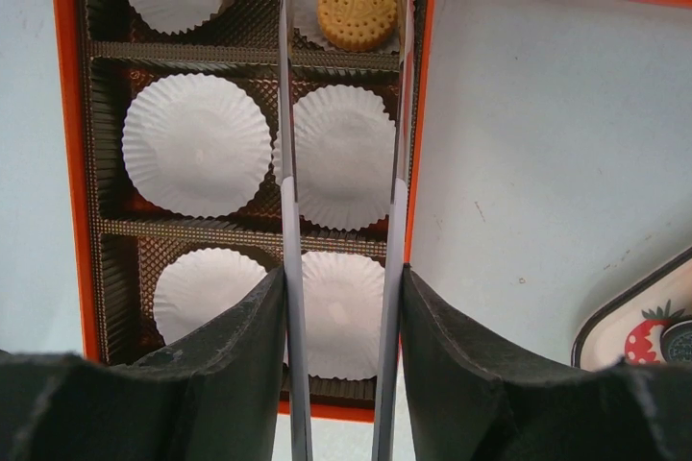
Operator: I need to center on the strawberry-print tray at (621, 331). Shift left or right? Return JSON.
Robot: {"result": "right"}
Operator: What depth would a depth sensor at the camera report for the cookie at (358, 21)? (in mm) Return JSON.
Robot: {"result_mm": 237}
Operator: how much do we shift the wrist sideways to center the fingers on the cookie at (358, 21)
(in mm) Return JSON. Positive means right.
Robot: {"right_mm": 7}
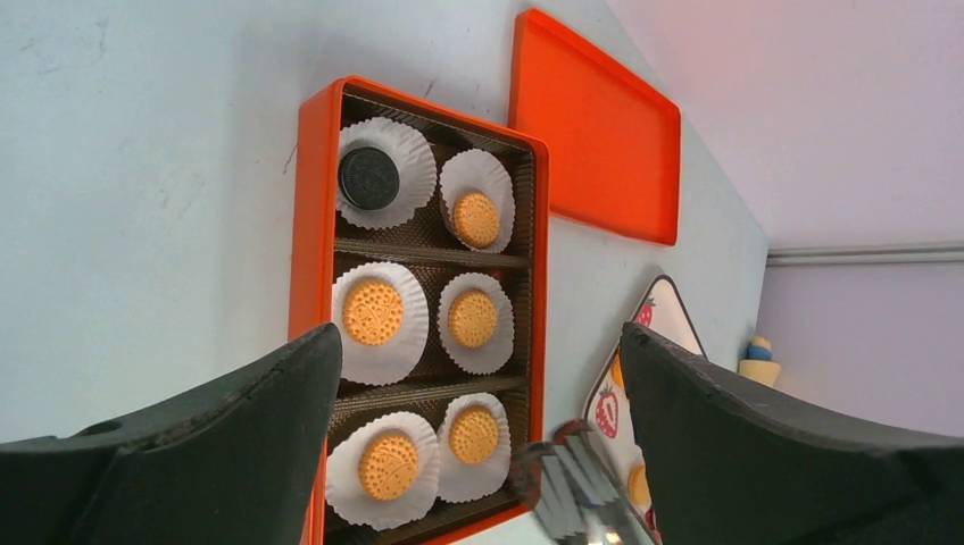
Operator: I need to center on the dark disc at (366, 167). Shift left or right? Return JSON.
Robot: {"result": "left"}
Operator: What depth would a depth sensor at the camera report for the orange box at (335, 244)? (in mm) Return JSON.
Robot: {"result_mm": 311}
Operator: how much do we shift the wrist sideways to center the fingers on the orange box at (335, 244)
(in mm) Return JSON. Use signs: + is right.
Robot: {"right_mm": -93}
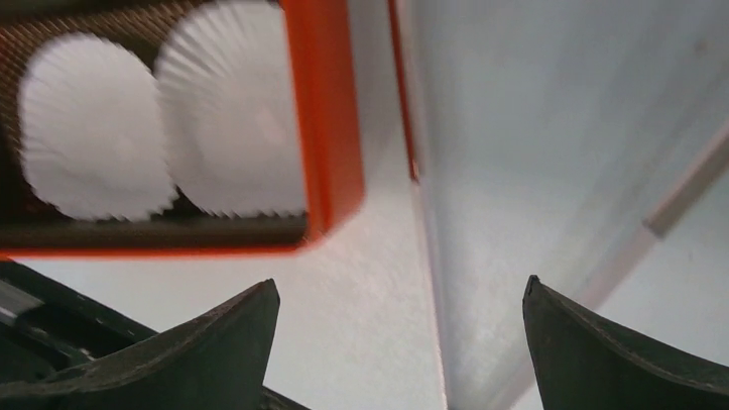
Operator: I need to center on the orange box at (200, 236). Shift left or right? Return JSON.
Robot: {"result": "left"}
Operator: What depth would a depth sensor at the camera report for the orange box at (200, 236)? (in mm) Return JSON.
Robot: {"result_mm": 179}
